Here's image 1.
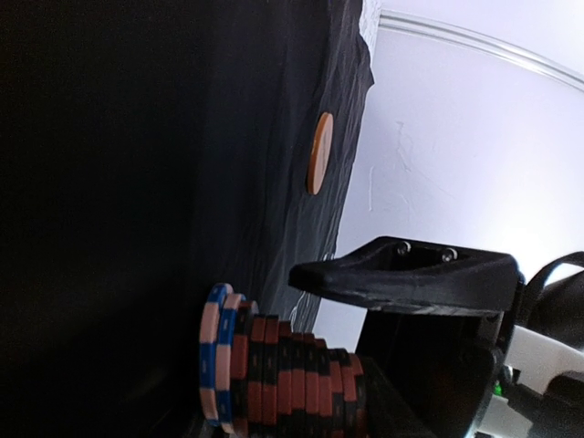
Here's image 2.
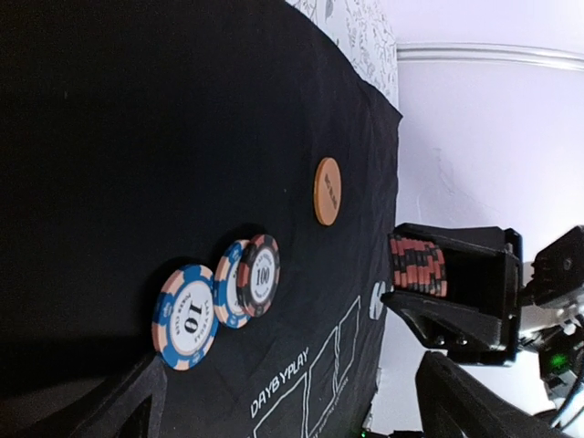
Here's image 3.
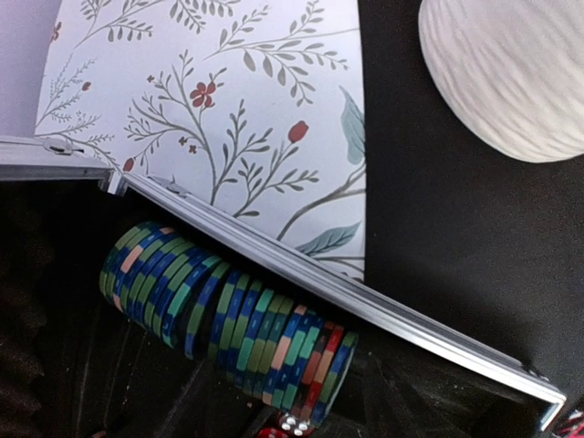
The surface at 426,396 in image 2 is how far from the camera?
Roughly 8.3 cm.
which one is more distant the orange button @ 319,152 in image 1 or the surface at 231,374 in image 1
The orange button @ 319,152 in image 1 is deeper.
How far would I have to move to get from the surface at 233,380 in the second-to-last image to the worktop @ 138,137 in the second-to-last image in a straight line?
They're about 11.8 cm apart.
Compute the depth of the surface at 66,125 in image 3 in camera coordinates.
About 14.7 cm from the camera.
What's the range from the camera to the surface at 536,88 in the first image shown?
I'd estimate 46.4 cm.
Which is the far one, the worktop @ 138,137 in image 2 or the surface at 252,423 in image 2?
The surface at 252,423 in image 2 lies farther out.
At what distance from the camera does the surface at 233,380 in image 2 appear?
13.7 cm.
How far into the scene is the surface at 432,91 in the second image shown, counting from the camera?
55.5 cm from the camera.
